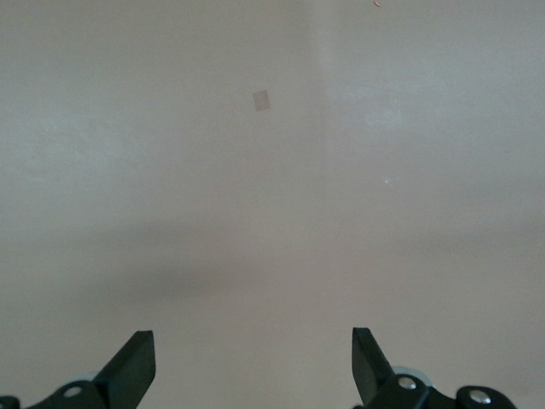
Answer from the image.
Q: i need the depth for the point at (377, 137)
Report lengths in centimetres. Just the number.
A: 54
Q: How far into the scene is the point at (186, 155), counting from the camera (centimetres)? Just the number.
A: 55
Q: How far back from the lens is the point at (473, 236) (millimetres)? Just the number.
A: 565
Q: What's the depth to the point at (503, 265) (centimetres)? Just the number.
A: 57
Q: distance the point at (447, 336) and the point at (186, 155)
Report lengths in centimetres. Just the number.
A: 56
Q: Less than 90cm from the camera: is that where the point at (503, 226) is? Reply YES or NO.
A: YES
